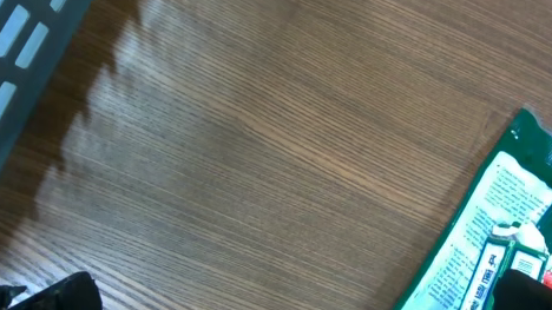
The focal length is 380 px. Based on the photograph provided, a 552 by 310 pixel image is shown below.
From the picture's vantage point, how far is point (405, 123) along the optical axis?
0.275m

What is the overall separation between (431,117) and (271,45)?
0.420ft

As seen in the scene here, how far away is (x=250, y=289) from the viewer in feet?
0.858

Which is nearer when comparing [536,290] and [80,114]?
[536,290]

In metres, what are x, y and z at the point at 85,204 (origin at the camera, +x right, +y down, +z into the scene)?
(-0.127, 0.033, 0.263)

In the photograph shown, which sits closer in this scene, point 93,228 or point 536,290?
point 536,290

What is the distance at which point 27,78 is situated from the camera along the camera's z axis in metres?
0.246

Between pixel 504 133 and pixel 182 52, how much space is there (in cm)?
24.3

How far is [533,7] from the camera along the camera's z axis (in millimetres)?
288

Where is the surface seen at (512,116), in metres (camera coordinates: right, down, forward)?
(0.180, -0.030, 0.279)

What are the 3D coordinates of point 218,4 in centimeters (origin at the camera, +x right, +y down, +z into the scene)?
(-4.1, -10.8, 27.8)

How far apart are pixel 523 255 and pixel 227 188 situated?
0.208 metres

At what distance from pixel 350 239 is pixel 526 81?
7.21 inches

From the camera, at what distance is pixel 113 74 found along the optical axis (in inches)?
10.69

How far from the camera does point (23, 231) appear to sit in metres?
0.260

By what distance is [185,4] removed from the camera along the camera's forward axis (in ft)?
0.911

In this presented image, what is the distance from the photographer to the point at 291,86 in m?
0.275

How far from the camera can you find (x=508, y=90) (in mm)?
281

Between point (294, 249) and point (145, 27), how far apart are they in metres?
0.187

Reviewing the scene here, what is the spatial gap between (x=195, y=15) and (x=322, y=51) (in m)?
0.094
